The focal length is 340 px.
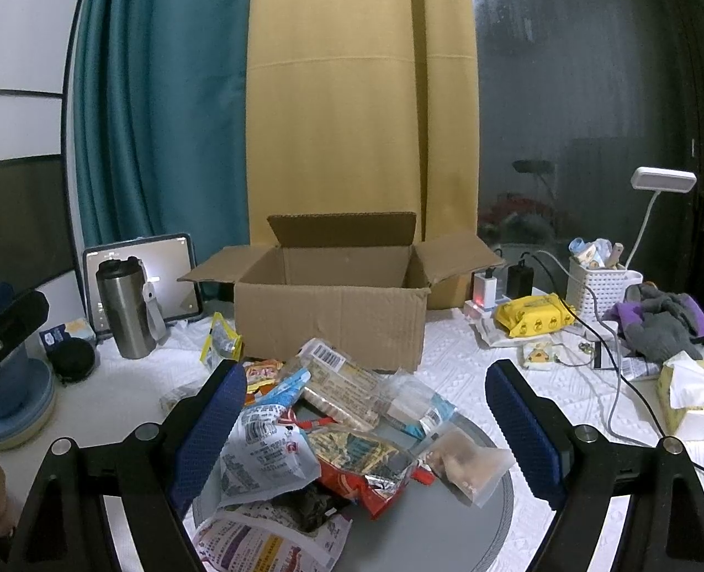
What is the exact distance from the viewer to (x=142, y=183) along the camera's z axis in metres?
0.597

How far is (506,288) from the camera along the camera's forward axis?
0.635m

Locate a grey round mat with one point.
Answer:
(425,559)

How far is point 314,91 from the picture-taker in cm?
53.1

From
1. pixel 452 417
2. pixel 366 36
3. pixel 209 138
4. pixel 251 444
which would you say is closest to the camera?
pixel 251 444

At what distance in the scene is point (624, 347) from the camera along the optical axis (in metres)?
0.415

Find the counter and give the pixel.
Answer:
(480, 366)

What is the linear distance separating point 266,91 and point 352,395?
1.701 feet

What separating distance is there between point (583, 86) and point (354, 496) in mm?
926

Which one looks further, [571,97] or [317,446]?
[571,97]

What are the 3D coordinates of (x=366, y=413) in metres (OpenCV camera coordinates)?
(0.015, 0.140, 0.357)

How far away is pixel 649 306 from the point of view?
0.411m

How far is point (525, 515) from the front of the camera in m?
0.229

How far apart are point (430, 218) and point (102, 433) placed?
0.637 m

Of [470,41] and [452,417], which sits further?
[470,41]

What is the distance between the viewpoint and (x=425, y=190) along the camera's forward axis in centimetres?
62.2

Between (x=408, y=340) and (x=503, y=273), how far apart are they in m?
0.302

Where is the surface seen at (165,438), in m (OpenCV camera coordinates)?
(-0.046, 0.038, 0.069)

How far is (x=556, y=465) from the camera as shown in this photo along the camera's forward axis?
61 mm
